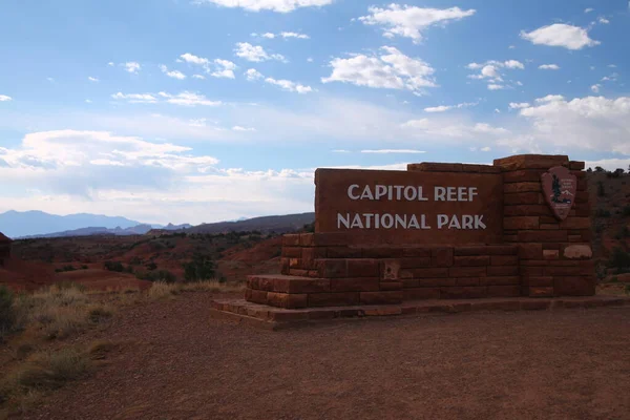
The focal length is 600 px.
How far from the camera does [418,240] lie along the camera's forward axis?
1212 centimetres

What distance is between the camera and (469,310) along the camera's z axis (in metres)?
11.2

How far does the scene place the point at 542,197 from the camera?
12.3m

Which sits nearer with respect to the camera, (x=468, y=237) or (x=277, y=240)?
(x=468, y=237)

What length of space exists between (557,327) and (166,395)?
5858 mm

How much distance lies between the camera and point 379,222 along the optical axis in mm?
11836

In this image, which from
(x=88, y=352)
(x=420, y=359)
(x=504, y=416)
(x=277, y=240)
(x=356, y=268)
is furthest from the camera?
(x=277, y=240)

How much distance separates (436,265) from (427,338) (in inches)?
136

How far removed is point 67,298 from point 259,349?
9672 millimetres

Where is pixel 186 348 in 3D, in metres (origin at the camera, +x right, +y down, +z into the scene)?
(-1.88, 2.02, 8.83)

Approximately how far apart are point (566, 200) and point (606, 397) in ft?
24.6

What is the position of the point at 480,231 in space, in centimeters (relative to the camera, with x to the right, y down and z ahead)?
(348, 45, 1270)

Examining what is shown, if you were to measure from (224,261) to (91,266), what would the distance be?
8096mm

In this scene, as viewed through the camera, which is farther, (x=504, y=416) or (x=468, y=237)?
(x=468, y=237)

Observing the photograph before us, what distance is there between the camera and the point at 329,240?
10.9 m

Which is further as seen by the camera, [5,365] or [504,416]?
[5,365]

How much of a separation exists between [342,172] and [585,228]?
17.4 ft

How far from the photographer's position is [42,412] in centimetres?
660

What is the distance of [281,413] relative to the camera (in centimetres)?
573

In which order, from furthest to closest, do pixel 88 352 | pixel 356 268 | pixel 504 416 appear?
pixel 356 268
pixel 88 352
pixel 504 416

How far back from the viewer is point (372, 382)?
6.42 meters

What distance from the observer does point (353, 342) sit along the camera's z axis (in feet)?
27.8

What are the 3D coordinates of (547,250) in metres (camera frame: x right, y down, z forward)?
(4.72, 0.82, 12.23)
